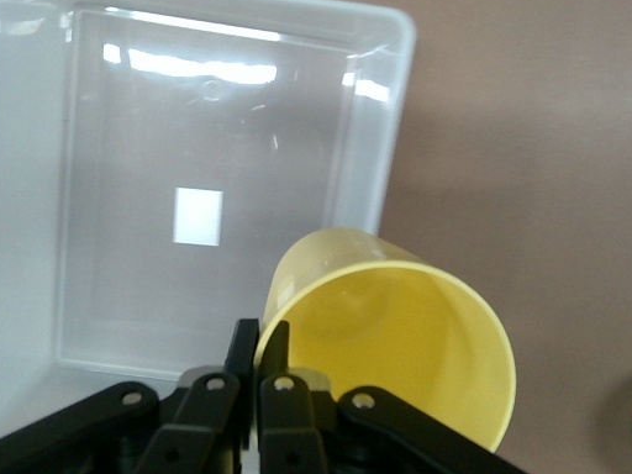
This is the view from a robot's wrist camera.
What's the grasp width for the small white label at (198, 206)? 3.7 cm
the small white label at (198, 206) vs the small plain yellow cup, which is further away the small white label
